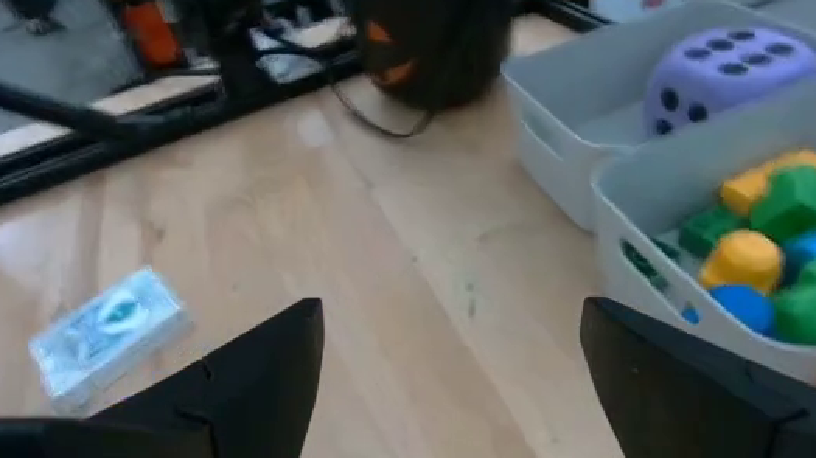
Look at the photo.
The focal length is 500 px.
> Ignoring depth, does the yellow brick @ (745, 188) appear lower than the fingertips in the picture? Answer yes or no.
No
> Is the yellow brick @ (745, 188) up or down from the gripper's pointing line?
Down
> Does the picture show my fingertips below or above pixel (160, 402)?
Above
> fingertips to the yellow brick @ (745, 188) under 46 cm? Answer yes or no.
Yes
